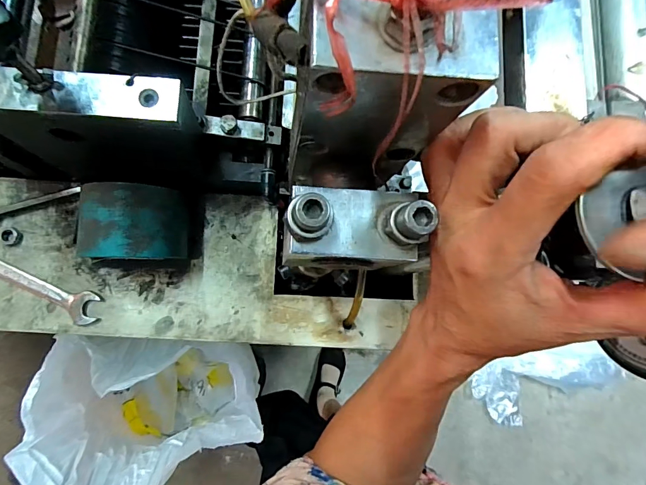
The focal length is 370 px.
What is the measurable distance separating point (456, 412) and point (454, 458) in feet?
0.51

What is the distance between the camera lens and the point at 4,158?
33.4 centimetres

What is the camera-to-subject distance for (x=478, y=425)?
1392 millimetres

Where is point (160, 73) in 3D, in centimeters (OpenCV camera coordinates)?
(-15.6, -16.2, 34.0)

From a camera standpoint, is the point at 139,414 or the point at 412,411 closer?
the point at 412,411

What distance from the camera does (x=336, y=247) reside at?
0.611ft

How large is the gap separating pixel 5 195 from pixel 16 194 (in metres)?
0.01

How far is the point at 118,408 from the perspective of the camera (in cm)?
83.5

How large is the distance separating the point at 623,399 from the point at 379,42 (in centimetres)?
184.8

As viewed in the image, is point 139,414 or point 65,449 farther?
point 139,414

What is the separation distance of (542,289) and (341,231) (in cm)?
8.9

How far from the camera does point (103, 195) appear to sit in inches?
12.01

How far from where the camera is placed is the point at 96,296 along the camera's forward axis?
36.5cm

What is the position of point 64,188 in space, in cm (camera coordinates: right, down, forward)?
(-27.7, -5.7, 37.1)

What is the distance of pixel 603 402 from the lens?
4.855ft

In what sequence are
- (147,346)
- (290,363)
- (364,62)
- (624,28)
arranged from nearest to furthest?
(364,62), (624,28), (147,346), (290,363)

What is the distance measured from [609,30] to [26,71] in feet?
1.56

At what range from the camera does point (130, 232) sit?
1.021ft

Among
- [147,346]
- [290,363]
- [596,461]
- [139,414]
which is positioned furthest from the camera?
[596,461]

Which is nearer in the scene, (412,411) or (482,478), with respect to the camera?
(412,411)

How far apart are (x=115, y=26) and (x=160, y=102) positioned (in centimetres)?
12.7

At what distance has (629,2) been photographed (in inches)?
14.40

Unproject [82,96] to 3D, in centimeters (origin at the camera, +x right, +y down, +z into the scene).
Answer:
(-15.9, -9.6, 23.0)
